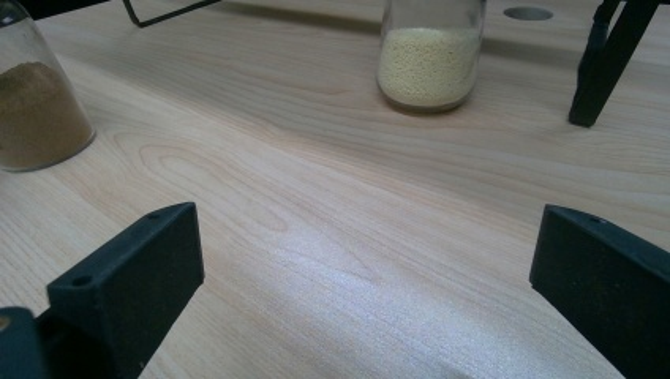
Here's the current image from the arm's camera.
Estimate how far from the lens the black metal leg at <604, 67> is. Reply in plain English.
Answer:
It's 16.9 cm away.
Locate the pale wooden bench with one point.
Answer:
<332, 206>
